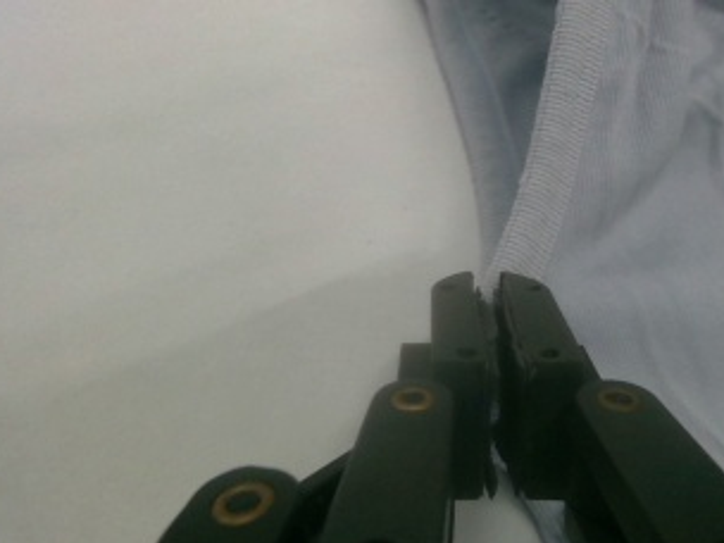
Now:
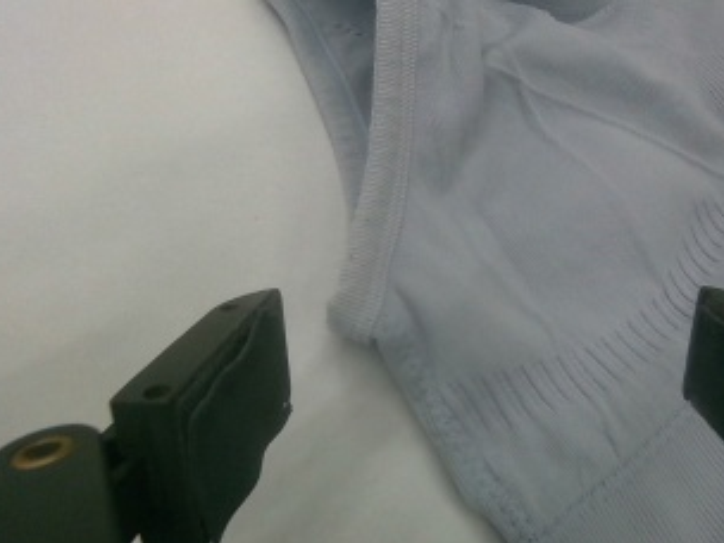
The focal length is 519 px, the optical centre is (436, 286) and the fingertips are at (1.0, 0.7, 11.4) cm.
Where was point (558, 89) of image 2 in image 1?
out of view
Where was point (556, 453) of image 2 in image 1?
out of view
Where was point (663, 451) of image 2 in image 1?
out of view
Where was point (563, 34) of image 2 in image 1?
out of view
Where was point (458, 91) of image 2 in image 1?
[643, 137]
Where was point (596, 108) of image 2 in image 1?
out of view
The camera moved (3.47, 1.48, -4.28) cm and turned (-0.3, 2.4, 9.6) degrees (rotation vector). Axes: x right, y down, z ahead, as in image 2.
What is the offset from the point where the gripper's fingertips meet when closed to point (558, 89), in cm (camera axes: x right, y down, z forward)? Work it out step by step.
Same point in image 1: out of view, so can't triangulate
Estimated depth ≈ 20.9 cm
Right of the camera = (x − centre x) × depth / focal length = (558 − 436) × 20.9 / 519 = 4.9 cm
Down from the camera = (y − centre y) × depth / focal length = (89 − 286) × 20.9 / 519 = -7.9 cm
From the fingertips = (right, down, depth) − fingertips = (4.9, -7.9, 20.9) − (1.0, 0.7, 11.4) = (3.9, -8.6, 9.5) cm
If I closed now, would that point be between the fingertips? no
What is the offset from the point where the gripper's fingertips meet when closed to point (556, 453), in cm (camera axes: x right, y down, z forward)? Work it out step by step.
Same point in image 1: out of view, so can't triangulate
Estimated depth ≈ 15.2 cm
Right of the camera = (x − centre x) × depth / focal length = (556 − 436) × 15.2 / 519 = 3.5 cm
Down from the camera = (y − centre y) × depth / focal length = (453 − 286) × 15.2 / 519 = 4.9 cm
From the fingertips = (right, down, depth) − fingertips = (3.5, 4.9, 15.2) − (1.0, 0.7, 11.4) = (2.5, 4.2, 3.8) cm
If I closed now, would that point be between the fingertips? no
